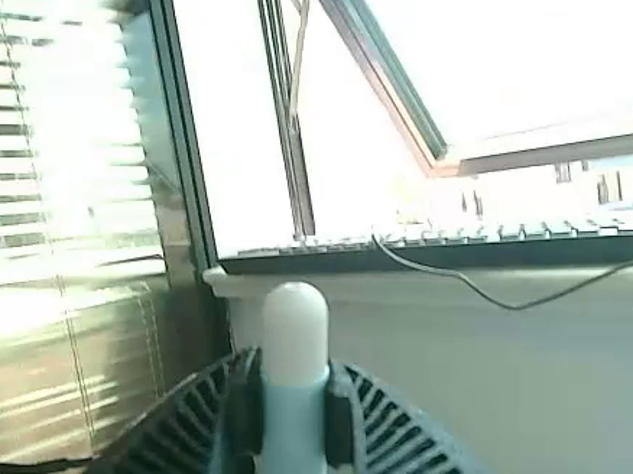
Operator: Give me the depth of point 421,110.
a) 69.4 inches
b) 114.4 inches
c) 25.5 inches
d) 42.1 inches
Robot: d
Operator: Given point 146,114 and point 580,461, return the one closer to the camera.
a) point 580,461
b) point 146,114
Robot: a
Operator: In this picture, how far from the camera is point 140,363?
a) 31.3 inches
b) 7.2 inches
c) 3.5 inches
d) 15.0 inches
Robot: a
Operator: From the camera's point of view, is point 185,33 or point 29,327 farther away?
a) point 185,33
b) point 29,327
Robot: a
